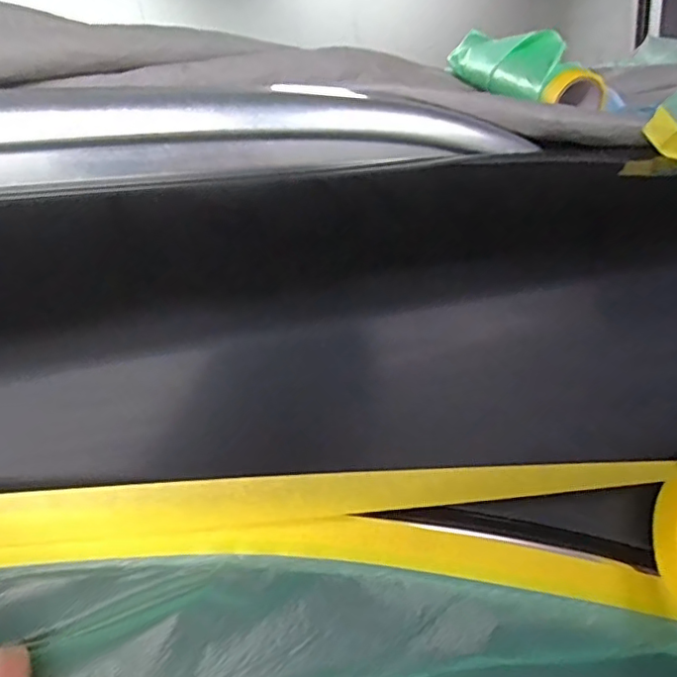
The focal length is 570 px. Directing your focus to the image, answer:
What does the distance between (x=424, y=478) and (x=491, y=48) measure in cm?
36.4

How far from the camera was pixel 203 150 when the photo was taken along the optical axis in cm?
25.5

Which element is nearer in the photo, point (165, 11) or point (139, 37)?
point (139, 37)

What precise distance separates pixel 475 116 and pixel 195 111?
0.16 m

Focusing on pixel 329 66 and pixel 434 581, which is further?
pixel 329 66

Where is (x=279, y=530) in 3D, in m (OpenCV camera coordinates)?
(-0.020, 0.063, 0.189)

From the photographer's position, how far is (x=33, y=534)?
168mm

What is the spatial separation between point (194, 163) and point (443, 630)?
0.705 feet

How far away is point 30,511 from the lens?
168mm

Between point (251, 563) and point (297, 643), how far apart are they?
0.03 m

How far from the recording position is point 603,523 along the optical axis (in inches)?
9.09

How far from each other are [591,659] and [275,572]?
138 millimetres

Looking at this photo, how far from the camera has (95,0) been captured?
2.13m

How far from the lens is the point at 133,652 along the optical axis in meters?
0.17

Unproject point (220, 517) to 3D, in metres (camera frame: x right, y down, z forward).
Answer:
(-0.038, 0.057, 0.184)

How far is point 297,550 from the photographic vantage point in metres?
0.19

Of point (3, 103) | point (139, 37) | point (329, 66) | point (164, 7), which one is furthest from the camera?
point (164, 7)

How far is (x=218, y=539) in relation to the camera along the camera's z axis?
18.4 cm

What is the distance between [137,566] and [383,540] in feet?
0.27

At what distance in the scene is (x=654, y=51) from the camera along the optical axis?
0.52m

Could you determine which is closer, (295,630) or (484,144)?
(295,630)

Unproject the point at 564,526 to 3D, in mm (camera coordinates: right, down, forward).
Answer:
(89, 74, 225)

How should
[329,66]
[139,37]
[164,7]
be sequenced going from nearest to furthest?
[139,37] → [329,66] → [164,7]
